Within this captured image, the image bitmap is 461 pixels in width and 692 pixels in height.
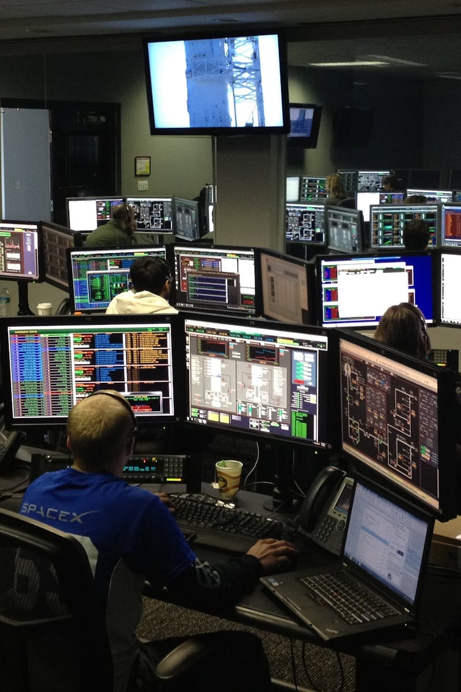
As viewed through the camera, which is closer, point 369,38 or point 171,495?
point 171,495

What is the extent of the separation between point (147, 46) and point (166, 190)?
4387 millimetres

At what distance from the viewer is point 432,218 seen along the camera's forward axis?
23.3 ft

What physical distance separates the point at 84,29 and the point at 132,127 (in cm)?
349

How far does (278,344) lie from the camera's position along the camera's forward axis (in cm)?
260

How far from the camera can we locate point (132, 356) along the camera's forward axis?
2830 mm

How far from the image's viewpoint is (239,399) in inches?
107

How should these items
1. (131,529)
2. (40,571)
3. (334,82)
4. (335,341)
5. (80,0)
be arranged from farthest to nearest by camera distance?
(334,82) → (80,0) → (335,341) → (131,529) → (40,571)

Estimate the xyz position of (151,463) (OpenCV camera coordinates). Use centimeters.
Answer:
(-24, 36, 278)

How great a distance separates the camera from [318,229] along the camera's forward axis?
798 centimetres

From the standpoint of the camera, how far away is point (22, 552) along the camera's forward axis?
1.64 meters

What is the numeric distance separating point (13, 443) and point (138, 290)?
147 centimetres

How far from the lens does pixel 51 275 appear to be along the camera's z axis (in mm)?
5574

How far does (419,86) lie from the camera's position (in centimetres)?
1077

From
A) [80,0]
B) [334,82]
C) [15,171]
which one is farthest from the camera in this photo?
[334,82]

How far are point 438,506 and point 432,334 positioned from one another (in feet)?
7.75

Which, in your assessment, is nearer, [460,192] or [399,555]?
[399,555]

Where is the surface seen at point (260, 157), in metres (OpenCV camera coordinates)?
(0.19, -1.20, 5.80)

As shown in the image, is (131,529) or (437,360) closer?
(131,529)

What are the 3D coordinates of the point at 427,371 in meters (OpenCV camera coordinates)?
(0.44, 0.06, 2.02)

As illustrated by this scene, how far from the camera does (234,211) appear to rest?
5.96 meters

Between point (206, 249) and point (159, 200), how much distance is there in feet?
11.3

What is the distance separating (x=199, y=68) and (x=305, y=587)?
4254 mm
